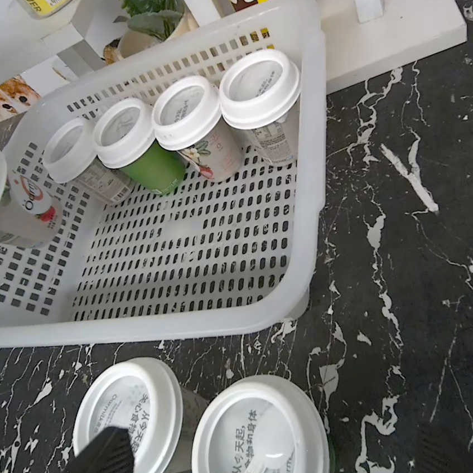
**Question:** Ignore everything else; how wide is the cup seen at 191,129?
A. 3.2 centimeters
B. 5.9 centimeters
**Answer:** B

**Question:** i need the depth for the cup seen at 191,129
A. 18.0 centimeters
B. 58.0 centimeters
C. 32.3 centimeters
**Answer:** C

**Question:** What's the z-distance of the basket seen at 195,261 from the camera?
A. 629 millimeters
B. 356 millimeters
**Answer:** B

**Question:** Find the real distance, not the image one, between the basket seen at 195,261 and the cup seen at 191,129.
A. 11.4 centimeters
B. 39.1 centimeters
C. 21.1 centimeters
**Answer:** A

